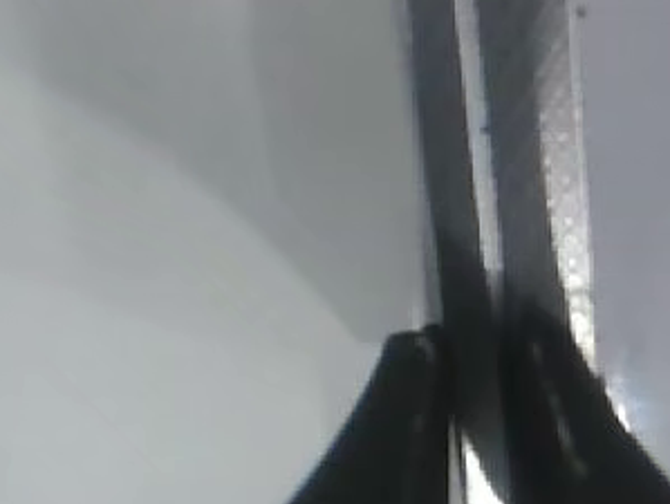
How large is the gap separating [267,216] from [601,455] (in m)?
0.050

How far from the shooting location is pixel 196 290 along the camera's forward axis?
0.131 metres

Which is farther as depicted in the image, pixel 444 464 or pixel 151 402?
pixel 151 402

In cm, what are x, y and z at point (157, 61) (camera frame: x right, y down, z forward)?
(-1.9, -2.0, 11.8)

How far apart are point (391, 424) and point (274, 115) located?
39 mm

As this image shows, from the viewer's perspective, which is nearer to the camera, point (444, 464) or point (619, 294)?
point (444, 464)

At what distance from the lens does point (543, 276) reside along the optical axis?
124 millimetres

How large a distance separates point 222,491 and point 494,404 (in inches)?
2.12

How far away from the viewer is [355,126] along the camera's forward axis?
120 millimetres

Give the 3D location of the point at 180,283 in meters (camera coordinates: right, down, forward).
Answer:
(-0.018, 0.003, 0.131)

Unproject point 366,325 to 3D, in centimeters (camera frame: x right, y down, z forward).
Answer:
(0.4, 0.9, 13.1)

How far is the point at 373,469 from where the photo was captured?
91 millimetres

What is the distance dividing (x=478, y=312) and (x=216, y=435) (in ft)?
0.122

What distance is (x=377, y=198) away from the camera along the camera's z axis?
0.403ft

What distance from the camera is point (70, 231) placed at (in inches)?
5.08

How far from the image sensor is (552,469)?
91 millimetres

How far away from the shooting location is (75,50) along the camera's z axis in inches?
4.68

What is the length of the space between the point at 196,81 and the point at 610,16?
4.5 centimetres

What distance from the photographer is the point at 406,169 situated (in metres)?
0.121

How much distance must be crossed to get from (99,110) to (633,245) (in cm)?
6.1
